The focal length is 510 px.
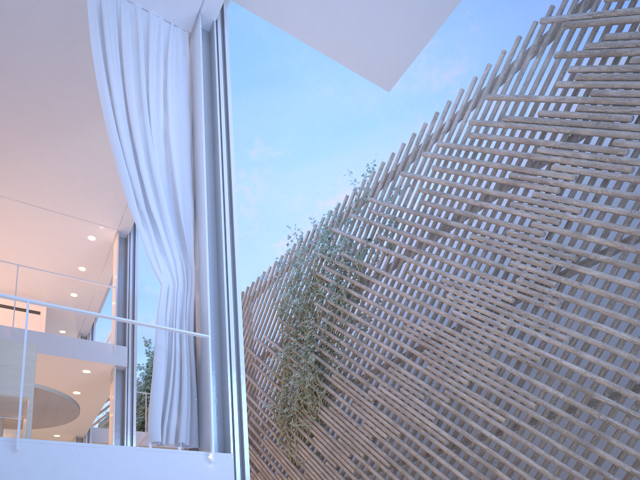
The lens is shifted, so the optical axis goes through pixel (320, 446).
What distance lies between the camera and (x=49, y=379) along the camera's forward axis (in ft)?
12.9

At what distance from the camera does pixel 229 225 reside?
237cm

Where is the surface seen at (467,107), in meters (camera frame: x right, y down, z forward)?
(1.05, -2.41, 3.65)

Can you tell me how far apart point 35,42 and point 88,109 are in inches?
16.1

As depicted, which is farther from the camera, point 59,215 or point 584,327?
point 59,215

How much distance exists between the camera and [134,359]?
12.8ft

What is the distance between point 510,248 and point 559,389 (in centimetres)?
94

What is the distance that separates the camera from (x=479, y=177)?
3370mm

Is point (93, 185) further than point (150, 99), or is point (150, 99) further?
point (93, 185)

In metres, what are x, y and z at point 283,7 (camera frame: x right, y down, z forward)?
(-0.20, -2.43, 2.85)

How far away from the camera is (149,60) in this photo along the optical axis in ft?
8.24

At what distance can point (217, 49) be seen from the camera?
265cm

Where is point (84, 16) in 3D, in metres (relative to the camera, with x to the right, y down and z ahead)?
(-1.20, -2.18, 2.61)

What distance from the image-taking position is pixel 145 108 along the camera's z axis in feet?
7.89

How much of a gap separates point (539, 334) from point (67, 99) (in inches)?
121

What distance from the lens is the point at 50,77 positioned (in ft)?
9.50

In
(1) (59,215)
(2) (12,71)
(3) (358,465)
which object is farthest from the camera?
(3) (358,465)

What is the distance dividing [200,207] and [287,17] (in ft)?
4.79

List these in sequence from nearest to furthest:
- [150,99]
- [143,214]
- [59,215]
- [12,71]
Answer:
[143,214]
[150,99]
[12,71]
[59,215]

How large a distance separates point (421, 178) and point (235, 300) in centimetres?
227

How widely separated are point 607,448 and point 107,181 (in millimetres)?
3661

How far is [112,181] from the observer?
11.9 feet
